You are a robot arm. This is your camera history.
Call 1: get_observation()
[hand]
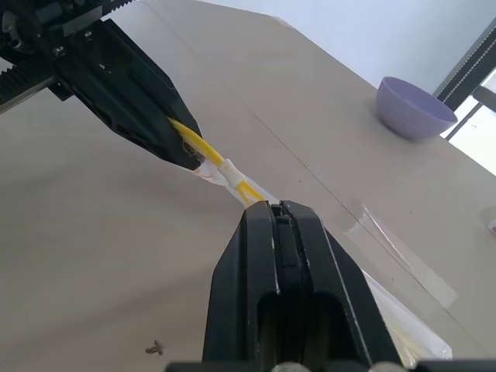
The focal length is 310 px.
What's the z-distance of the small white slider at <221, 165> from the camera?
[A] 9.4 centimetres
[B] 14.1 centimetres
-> [B]
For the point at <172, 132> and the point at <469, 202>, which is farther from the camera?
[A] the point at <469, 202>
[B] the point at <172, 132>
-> [A]
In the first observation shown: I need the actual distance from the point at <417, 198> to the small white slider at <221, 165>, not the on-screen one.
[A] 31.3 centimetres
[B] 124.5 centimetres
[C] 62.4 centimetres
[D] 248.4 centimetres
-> [A]
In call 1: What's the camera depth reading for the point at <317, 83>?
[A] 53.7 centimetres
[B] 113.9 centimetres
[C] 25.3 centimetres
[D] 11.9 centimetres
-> [A]
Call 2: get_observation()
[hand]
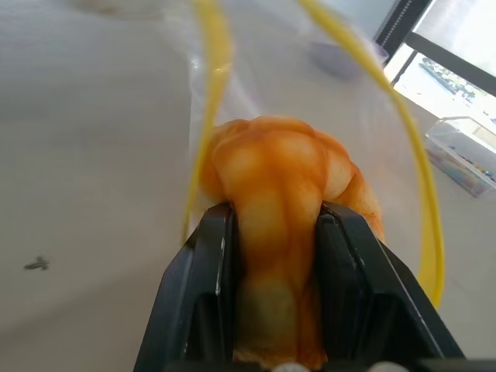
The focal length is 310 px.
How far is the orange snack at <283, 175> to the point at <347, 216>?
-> 1.8 centimetres
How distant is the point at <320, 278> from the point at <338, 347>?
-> 1.5 centimetres
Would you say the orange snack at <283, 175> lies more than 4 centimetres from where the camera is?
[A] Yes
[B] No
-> [A]
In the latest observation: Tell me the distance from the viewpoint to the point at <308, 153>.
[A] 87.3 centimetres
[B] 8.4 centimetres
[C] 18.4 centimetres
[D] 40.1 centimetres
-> [B]
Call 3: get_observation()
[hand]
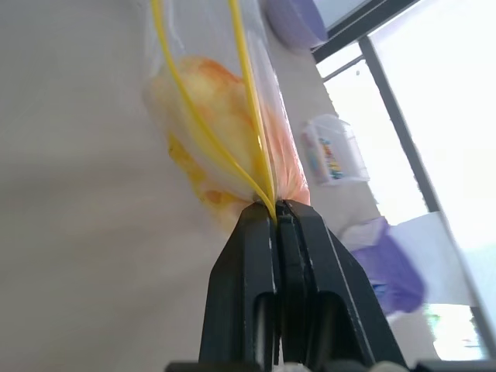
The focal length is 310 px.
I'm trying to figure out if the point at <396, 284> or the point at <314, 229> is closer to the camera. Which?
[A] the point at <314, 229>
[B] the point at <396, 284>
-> [A]
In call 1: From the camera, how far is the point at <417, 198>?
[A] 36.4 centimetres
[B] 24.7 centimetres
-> [A]
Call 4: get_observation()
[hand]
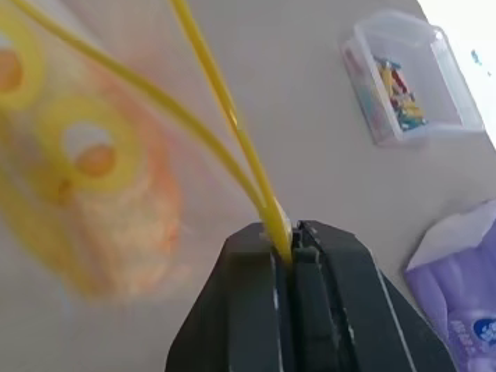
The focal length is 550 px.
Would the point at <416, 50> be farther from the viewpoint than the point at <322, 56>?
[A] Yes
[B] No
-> [A]
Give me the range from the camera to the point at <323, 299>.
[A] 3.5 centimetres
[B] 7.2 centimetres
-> [B]
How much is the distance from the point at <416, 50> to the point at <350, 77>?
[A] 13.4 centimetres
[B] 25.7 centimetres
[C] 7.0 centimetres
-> [A]
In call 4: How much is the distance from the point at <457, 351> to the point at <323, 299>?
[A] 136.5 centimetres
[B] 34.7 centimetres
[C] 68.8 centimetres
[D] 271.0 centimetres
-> [B]
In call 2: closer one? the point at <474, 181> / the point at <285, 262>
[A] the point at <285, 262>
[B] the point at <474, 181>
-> [A]
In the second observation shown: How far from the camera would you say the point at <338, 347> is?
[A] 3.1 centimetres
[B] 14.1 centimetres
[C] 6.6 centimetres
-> [C]
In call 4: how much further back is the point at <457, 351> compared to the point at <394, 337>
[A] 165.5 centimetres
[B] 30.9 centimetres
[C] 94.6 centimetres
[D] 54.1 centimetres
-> [B]
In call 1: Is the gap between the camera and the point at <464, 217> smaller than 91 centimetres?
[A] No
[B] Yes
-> [B]
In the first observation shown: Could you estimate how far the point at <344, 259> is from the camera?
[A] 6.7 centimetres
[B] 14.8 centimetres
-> [A]
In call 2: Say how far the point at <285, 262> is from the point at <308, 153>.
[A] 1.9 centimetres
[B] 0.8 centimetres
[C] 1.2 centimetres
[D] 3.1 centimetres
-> [D]
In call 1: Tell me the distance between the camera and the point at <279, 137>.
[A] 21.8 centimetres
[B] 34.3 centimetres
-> [B]
